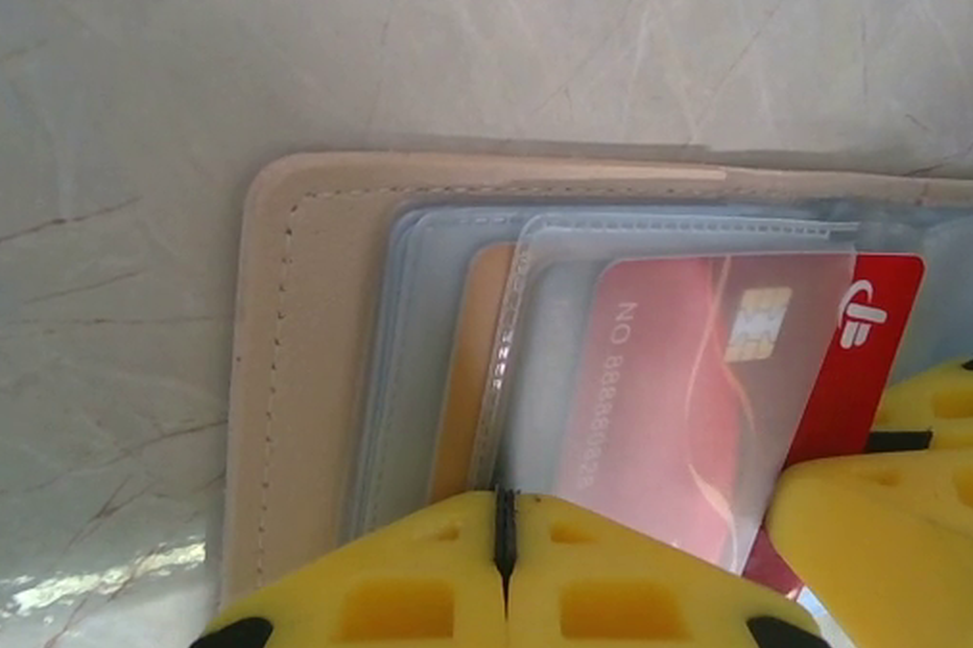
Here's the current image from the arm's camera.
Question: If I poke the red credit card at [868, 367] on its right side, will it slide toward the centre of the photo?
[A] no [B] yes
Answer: [B]

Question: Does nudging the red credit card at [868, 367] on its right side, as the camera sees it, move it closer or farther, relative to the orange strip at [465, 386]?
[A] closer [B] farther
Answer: [A]

